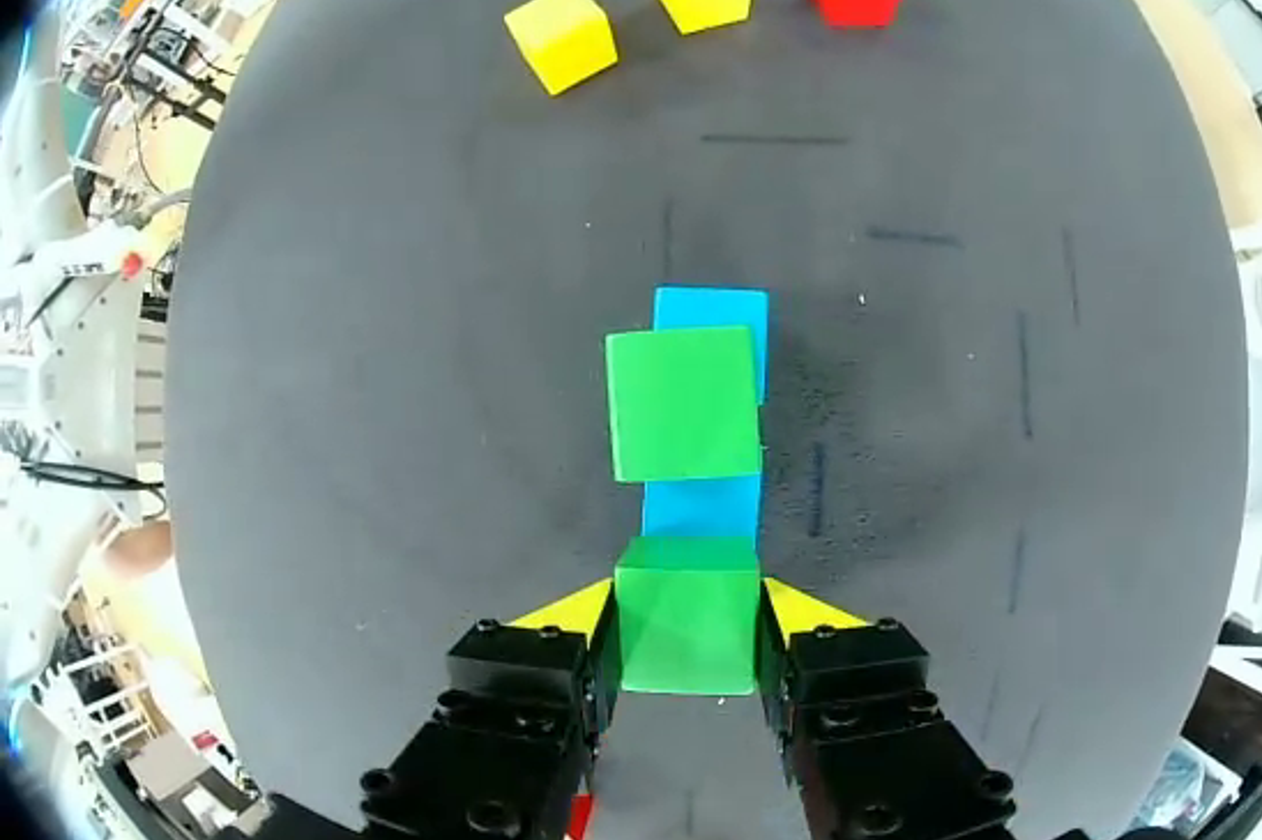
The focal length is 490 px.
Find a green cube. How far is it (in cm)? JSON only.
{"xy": [682, 385], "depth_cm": 9.4}
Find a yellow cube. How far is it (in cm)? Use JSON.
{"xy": [560, 28], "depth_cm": 12.5}
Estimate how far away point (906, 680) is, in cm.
6.3
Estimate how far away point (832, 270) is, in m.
0.152
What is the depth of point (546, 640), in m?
0.071
